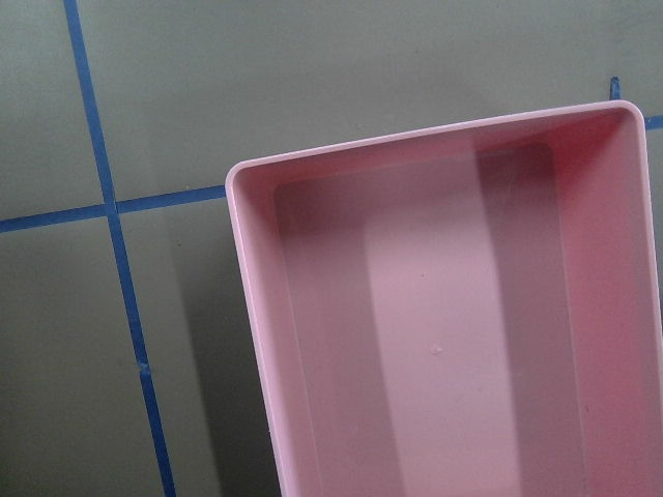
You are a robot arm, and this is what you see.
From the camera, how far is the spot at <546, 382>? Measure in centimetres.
39.2
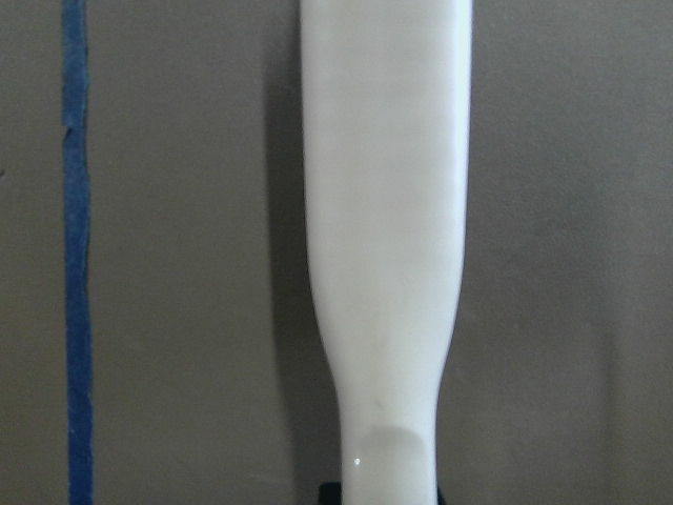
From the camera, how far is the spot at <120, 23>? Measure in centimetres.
17.8
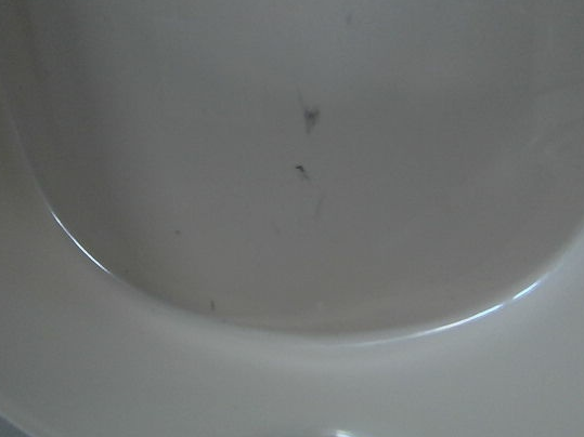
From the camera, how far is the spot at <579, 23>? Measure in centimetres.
13.2
